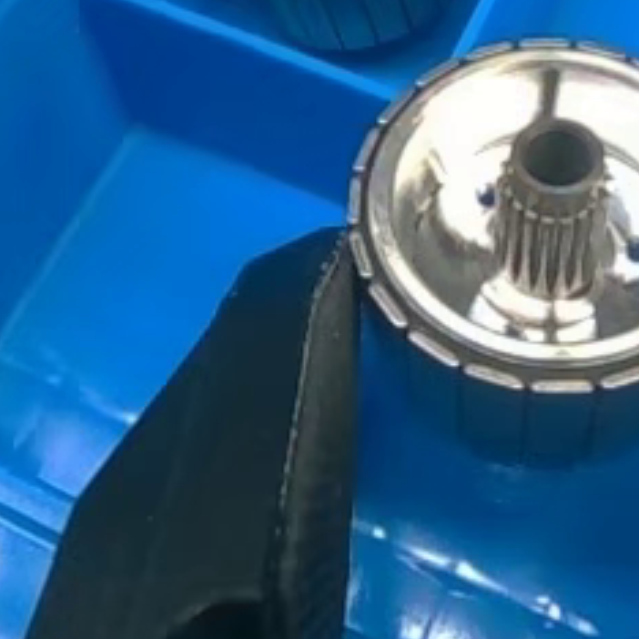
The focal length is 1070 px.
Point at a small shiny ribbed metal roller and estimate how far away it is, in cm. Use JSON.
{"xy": [552, 206], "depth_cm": 9.1}
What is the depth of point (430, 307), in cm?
9.6
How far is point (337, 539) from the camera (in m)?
0.082
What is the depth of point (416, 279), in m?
0.098
